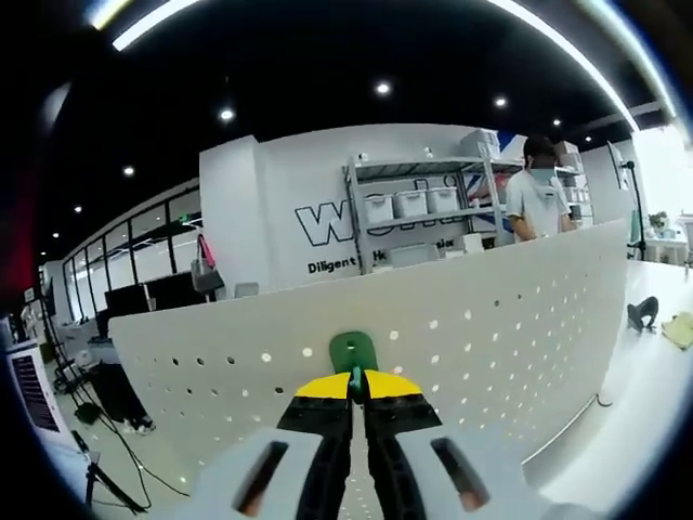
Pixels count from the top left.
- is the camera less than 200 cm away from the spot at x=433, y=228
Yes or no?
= no
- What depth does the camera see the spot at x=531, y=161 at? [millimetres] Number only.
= 1049
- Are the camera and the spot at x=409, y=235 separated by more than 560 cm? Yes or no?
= no
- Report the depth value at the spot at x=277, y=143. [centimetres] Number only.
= 236.6
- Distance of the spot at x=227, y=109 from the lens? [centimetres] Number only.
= 157.0
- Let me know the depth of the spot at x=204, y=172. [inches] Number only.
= 81.1
